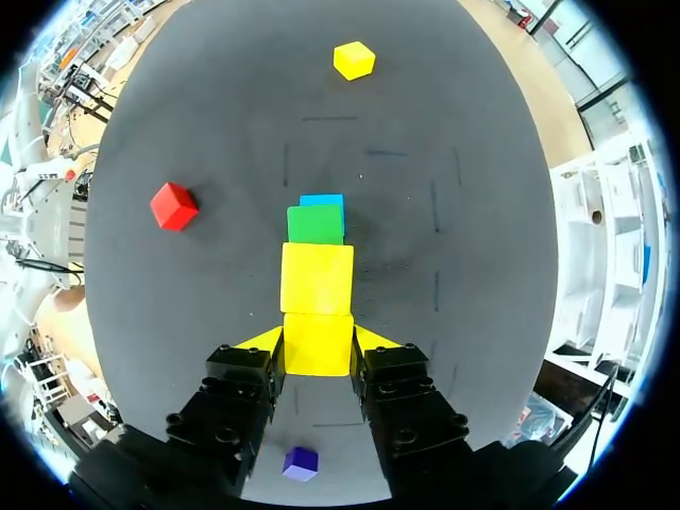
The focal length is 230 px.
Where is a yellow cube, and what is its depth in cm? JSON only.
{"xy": [315, 270], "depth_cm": 9.1}
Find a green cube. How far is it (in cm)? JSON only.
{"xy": [312, 223], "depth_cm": 12.4}
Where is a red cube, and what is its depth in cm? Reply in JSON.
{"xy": [173, 206], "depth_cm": 15.5}
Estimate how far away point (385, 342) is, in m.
0.09
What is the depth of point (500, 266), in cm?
17.8
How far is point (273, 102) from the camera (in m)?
0.19
